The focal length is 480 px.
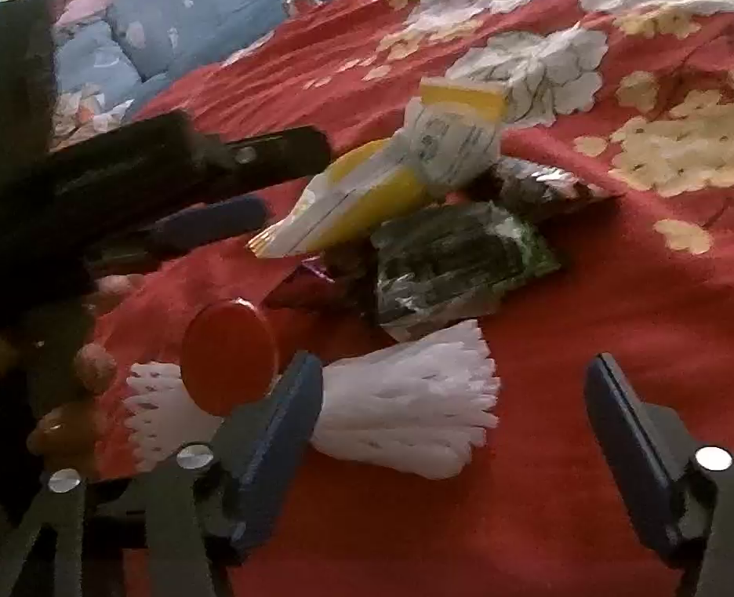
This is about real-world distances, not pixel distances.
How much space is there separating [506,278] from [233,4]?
255.5cm

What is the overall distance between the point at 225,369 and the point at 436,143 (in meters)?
0.111

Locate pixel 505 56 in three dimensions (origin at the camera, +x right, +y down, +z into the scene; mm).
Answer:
(78, -141, 248)

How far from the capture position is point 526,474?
0.119 m

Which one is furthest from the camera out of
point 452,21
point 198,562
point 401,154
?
point 452,21

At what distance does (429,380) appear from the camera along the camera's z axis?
126 mm

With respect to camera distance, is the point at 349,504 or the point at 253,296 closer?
the point at 349,504

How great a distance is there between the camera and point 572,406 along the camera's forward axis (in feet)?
0.406

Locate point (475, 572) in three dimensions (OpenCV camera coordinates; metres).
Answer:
(0.024, 0.072, 0.108)

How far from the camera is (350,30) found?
0.447m

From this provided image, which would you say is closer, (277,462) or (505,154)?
(277,462)

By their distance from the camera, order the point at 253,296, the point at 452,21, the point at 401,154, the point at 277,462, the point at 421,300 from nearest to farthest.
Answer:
the point at 277,462 < the point at 421,300 < the point at 401,154 < the point at 253,296 < the point at 452,21

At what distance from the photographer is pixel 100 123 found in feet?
5.306

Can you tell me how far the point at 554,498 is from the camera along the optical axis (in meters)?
0.111

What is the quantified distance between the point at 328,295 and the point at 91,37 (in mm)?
2572

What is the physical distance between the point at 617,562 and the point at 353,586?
7.2 centimetres

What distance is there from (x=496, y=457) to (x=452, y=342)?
36mm

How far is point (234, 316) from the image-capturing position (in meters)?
0.131

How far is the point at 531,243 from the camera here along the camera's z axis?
0.509 ft

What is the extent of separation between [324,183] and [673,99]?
163mm

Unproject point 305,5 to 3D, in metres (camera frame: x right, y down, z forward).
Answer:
(-0.128, -0.501, 0.728)

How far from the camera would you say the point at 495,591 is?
102 mm

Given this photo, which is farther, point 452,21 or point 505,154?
point 452,21
